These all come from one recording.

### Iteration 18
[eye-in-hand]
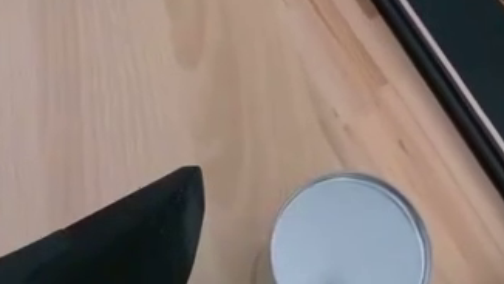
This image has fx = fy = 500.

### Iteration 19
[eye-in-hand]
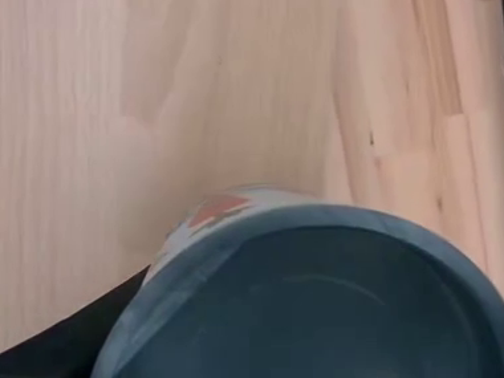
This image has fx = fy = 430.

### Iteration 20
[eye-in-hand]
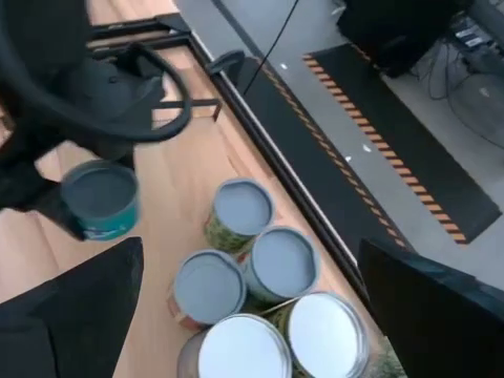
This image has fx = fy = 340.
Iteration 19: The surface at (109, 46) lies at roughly 16.6 cm from the camera.
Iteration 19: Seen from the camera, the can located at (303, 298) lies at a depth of 7.6 cm.
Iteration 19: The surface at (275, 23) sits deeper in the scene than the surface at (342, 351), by 9.1 cm.
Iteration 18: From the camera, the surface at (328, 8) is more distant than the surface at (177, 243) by 44.2 cm.
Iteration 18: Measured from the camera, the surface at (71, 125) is 31.7 cm away.
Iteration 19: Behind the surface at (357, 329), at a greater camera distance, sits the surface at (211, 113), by 9.3 cm.
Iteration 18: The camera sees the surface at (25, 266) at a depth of 7.0 cm.
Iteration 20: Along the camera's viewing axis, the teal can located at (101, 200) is 27.0 cm out.
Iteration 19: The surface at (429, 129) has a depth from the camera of 32.2 cm.
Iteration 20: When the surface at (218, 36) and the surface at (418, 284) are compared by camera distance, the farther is the surface at (218, 36).
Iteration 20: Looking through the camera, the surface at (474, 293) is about 7.2 cm away.
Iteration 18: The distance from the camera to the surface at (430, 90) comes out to 51.1 cm.
